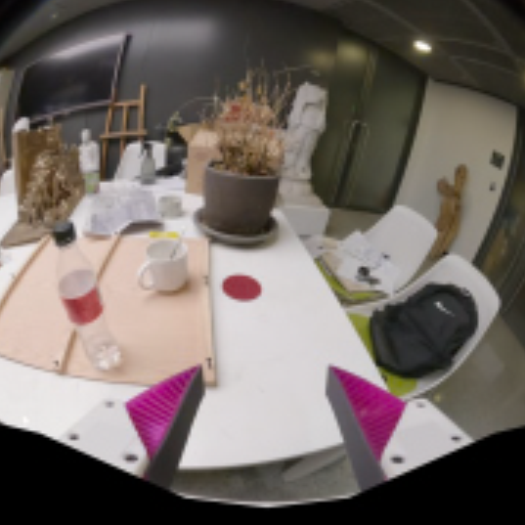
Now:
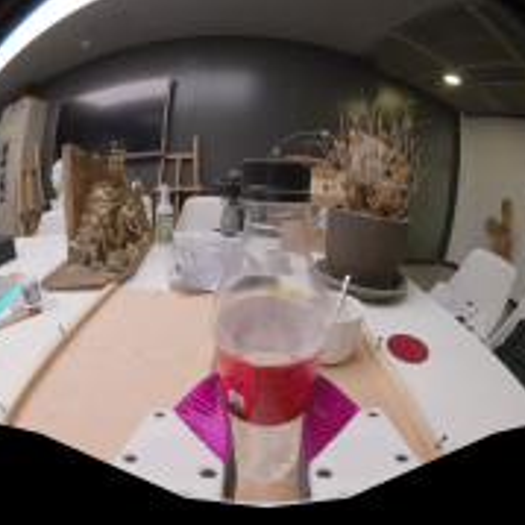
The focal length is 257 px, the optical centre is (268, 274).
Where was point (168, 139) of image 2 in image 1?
[118, 88]
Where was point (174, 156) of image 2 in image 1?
[122, 104]
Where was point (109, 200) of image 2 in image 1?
[47, 168]
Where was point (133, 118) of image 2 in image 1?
[88, 72]
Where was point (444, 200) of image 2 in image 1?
[395, 154]
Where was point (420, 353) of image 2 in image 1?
[252, 292]
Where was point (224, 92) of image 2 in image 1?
[176, 42]
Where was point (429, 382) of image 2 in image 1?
[244, 317]
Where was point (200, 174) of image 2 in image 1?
[145, 119]
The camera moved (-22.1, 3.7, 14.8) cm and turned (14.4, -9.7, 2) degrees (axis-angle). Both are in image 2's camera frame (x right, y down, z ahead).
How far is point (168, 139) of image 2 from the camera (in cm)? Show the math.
Match in image 1: (118, 88)
Lens distortion: too large to triangulate
Depth ≈ 217.5 cm
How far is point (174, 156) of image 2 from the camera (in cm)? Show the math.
Match in image 1: (122, 104)
Lens distortion: too large to triangulate
Depth ≈ 220.6 cm
